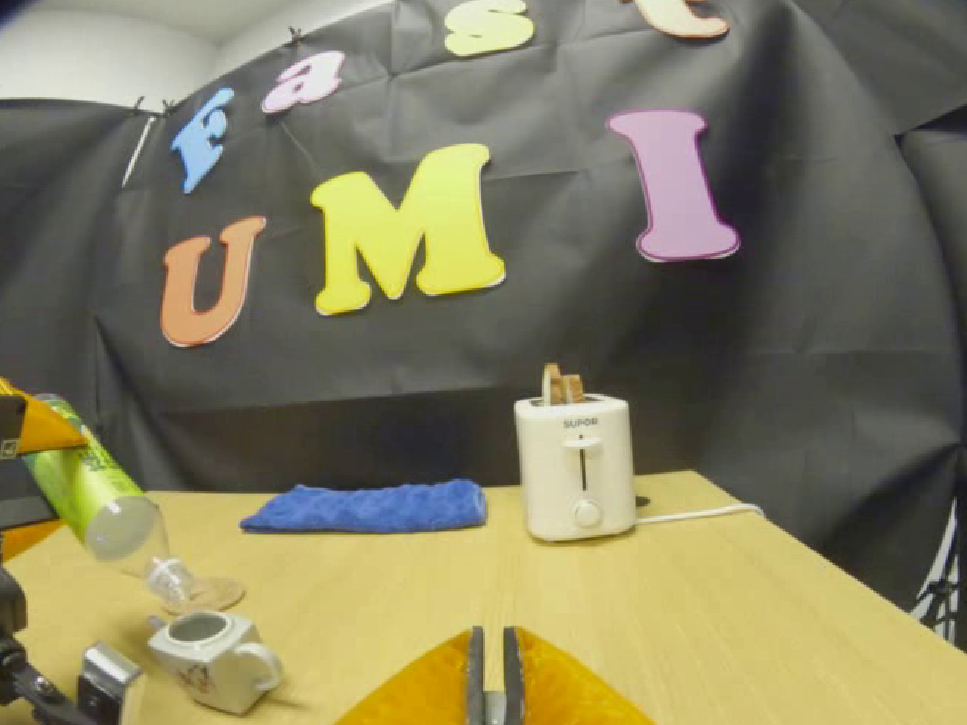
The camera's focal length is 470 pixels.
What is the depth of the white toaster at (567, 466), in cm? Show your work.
Real size ≈ 12.2 cm
Endpoints: (521, 471), (632, 461)
Apparent size = √((632 - 521)² + (471 - 461)²) = 111 px
Distance from the camera = focal length · real size / apparent size = 470 · 12.2 / 111 = 51.7 cm
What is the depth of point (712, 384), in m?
0.661
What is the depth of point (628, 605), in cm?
34.3
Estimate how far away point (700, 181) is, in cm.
57.1
